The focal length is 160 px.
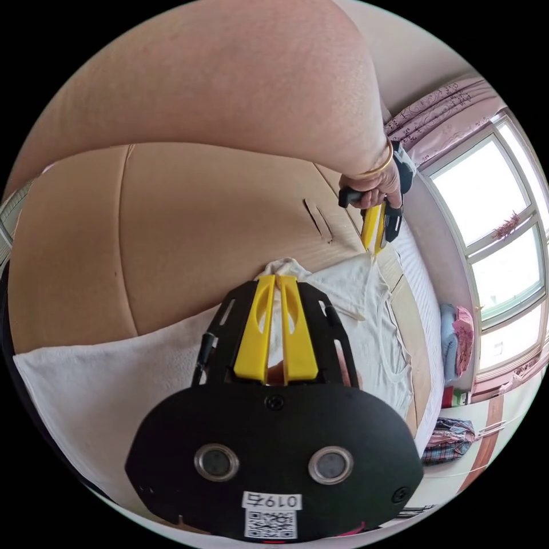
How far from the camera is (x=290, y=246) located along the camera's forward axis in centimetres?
33.8

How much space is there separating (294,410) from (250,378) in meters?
0.024

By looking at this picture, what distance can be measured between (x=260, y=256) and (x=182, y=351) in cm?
19.9

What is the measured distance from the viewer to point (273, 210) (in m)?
0.350

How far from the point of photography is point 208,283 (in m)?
0.226

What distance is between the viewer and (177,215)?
0.772 ft

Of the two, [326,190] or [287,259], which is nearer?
[287,259]

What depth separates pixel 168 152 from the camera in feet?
0.858

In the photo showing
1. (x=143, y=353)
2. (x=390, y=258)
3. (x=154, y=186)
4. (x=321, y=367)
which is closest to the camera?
(x=321, y=367)

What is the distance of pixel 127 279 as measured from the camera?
174 millimetres

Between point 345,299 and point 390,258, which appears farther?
point 390,258

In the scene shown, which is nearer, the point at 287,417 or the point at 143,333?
the point at 287,417

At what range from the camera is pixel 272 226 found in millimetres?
331

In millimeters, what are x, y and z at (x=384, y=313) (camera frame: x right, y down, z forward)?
(370, 103, 451)

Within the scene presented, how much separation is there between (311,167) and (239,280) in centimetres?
59.5

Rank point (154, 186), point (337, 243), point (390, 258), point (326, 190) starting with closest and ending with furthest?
point (154, 186) < point (337, 243) < point (326, 190) < point (390, 258)

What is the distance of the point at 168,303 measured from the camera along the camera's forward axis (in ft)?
0.630

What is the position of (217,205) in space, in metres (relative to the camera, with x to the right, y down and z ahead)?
(-0.104, -0.149, 0.281)

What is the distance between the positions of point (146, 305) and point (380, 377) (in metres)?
0.591

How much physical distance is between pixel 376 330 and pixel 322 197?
0.461 m

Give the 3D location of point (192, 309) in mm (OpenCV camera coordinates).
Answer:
(-109, 37, 205)

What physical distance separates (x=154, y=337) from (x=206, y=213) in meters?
0.221

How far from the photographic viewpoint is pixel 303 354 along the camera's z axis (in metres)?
0.067
